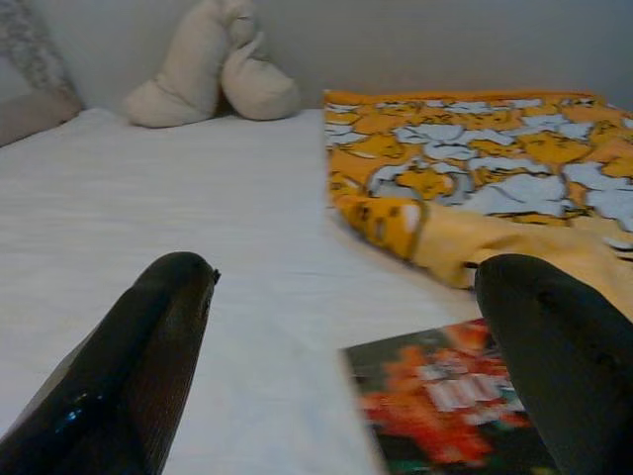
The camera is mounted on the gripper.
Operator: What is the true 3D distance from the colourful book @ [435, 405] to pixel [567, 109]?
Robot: About 98.5 cm
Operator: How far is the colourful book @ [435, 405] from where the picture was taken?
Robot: About 28.3 cm
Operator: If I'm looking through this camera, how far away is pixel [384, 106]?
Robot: About 109.0 cm
